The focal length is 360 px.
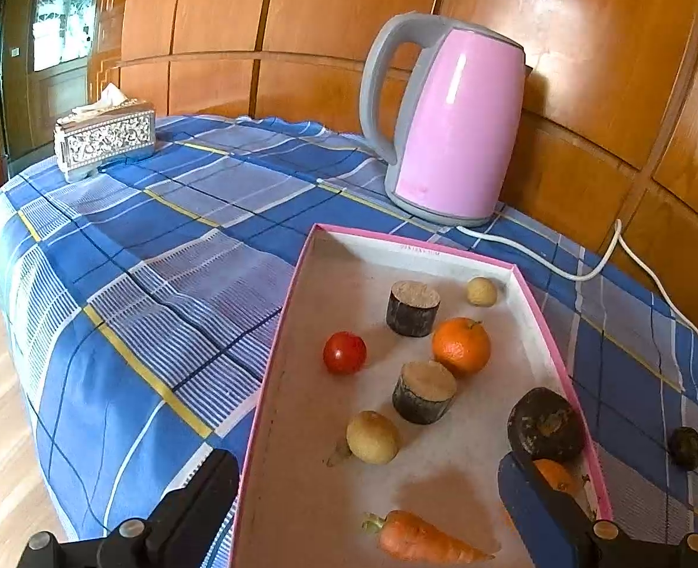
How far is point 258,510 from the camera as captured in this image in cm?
13.7

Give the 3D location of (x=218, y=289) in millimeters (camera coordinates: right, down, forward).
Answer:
(-98, 1, 261)

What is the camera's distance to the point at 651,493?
0.542ft

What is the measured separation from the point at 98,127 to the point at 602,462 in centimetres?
70.2

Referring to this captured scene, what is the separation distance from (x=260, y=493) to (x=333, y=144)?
1.859ft

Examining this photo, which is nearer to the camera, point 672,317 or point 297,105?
point 672,317

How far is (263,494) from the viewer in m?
0.145

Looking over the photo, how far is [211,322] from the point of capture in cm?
23.0

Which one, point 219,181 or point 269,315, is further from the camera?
point 219,181

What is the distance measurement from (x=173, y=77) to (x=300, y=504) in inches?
42.07

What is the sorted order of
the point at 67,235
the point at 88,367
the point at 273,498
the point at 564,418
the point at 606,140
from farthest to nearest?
the point at 606,140 → the point at 67,235 → the point at 88,367 → the point at 564,418 → the point at 273,498

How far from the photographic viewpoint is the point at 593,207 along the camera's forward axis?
45.2cm

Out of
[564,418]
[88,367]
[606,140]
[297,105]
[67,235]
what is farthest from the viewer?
[297,105]

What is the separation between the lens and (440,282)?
1.002 ft

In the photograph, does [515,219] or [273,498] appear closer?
[273,498]

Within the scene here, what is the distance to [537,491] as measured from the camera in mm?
75

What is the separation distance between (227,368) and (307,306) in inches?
2.91

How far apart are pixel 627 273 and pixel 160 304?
596 millimetres

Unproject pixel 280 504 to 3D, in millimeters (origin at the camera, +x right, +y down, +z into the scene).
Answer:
(-33, 99, 143)

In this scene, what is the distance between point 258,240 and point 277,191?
0.115 meters

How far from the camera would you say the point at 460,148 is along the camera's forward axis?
359mm

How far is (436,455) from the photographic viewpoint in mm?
175

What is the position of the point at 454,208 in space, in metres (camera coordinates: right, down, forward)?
(0.117, -0.088, 0.396)
